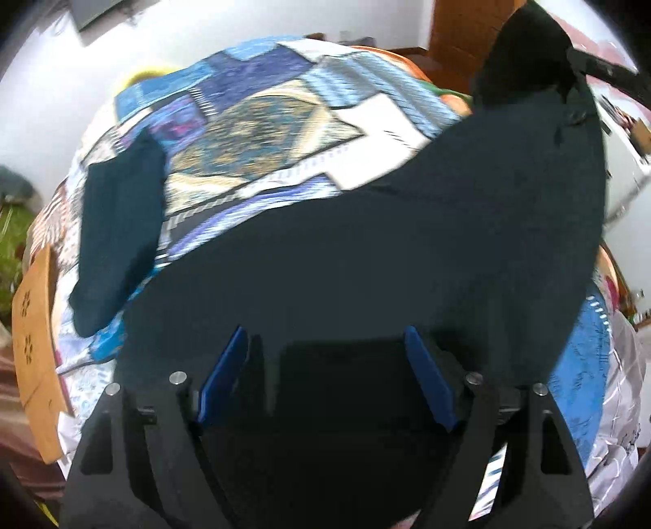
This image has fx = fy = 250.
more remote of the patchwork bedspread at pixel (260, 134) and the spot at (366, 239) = patchwork bedspread at pixel (260, 134)
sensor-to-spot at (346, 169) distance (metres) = 0.238
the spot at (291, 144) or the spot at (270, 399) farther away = spot at (291, 144)
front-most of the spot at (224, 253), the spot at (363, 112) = spot at (224, 253)
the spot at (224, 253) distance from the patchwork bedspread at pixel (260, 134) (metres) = 0.182
